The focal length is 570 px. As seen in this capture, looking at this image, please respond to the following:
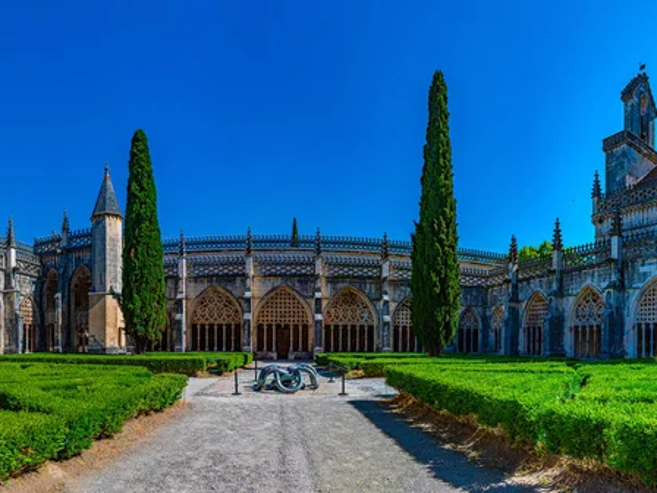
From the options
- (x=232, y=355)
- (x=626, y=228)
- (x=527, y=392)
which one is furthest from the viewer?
(x=626, y=228)

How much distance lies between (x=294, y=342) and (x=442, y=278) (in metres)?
12.8

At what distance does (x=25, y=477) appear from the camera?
6.68m

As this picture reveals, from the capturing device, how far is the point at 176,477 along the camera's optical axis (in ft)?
24.6

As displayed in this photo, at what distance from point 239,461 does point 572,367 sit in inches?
432

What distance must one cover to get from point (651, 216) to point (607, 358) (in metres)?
11.2

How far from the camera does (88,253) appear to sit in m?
33.1

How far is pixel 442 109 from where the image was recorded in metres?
24.8

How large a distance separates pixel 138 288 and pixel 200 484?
20.9 meters

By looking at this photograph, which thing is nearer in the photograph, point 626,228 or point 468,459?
point 468,459

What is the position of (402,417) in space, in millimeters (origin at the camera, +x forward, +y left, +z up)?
(12628, -1635, -3785)

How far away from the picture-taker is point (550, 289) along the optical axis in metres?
28.4

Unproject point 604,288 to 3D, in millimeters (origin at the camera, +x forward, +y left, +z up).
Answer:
(25389, -12195, -1847)

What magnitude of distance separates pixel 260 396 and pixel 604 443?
1056 centimetres

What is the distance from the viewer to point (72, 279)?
110 feet

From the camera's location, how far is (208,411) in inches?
511

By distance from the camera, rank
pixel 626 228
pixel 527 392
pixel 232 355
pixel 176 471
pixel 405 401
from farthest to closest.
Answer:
pixel 626 228
pixel 232 355
pixel 405 401
pixel 527 392
pixel 176 471

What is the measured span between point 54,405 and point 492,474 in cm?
636

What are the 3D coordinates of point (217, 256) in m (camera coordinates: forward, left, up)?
(36.16, 7.09, -0.61)

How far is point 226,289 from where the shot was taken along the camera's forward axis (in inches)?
1293

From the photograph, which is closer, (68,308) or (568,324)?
(568,324)

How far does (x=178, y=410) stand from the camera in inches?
516

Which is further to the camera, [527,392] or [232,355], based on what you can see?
[232,355]
